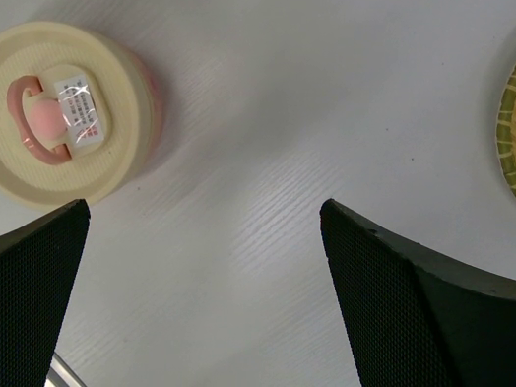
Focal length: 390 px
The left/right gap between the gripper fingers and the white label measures 7.1 centimetres to the left.
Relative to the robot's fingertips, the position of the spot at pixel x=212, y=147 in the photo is higher.
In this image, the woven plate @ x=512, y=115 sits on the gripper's right.
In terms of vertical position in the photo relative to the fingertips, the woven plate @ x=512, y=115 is further up.
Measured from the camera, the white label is 22.8 centimetres away.
